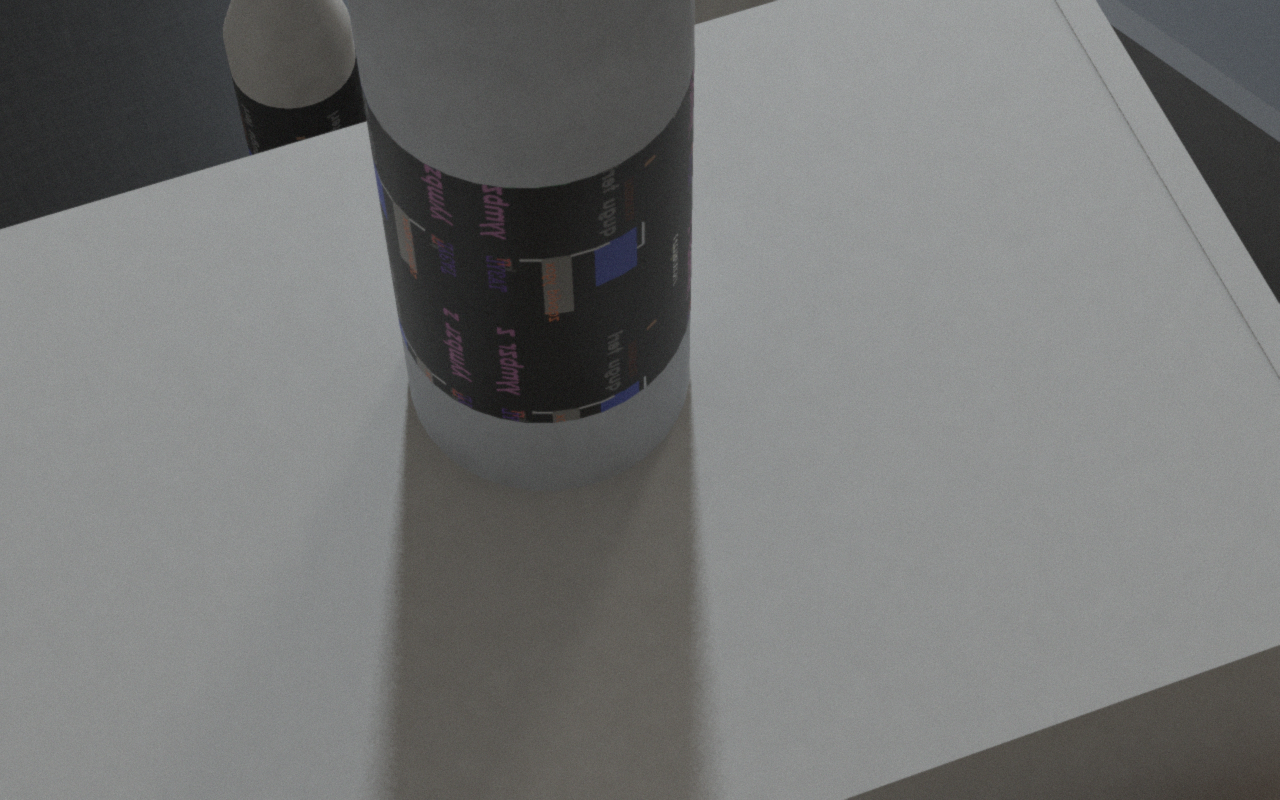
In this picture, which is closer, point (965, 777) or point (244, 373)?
point (965, 777)

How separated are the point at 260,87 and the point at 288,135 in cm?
3.5

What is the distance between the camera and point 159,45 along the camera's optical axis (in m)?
1.382

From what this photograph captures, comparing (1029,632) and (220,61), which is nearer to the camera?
(1029,632)

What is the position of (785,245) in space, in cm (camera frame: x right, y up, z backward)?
(4.7, 5.0, -83.0)

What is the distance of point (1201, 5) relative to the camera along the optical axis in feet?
4.547

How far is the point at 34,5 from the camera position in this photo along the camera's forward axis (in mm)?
1397

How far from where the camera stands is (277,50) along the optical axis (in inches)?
46.63

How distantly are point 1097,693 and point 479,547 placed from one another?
187 millimetres

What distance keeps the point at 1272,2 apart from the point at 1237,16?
0.073 feet

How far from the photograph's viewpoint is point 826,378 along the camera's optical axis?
2.635 ft

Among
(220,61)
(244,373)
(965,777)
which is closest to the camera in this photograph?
(965,777)

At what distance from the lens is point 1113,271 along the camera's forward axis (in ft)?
2.701

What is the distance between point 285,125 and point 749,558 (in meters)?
0.528

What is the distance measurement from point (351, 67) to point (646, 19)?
24.62 inches

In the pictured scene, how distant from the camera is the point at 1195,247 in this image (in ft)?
2.716

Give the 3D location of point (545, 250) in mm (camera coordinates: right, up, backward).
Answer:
(-25, 39, -674)

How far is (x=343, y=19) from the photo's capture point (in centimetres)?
120.3

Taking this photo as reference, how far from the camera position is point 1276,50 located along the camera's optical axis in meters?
1.369

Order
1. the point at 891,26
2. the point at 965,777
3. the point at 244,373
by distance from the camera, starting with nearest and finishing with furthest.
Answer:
the point at 965,777 < the point at 244,373 < the point at 891,26

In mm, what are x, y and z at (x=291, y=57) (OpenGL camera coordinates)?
(-161, 158, -1187)

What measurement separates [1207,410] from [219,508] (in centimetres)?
30.5

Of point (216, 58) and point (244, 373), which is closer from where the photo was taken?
point (244, 373)
